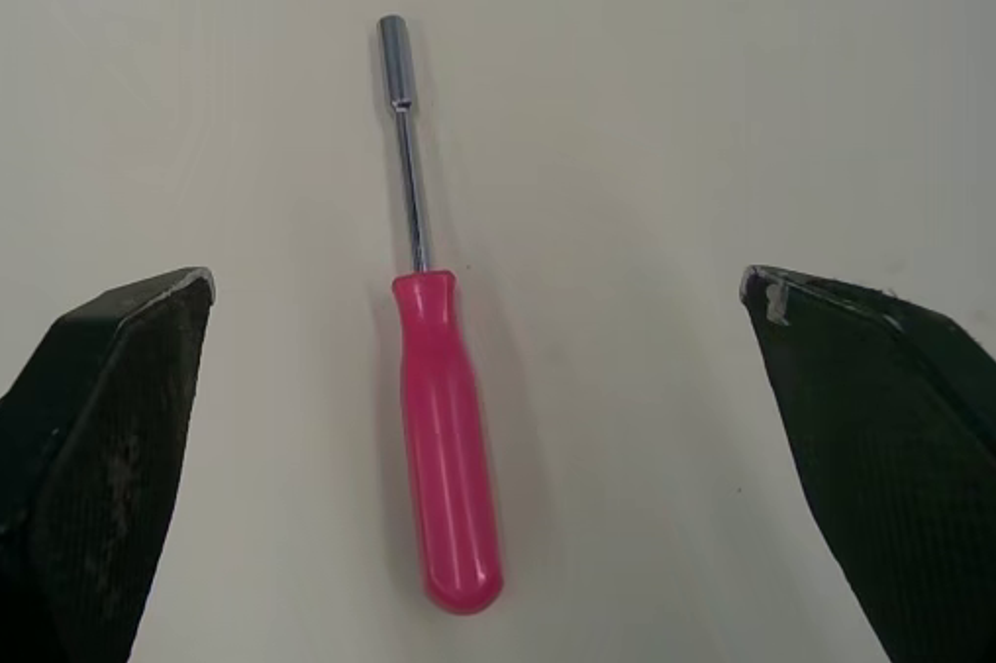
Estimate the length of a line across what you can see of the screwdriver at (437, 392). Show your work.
Physical size ≈ 17.8 cm
Opposite edges: (387, 16), (468, 615)
Apparent size = √((468 − 387)² + (615 − 16)²) = 604 px
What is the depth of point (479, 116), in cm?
24.5
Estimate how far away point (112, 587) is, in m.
0.068
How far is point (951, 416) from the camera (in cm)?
6.5
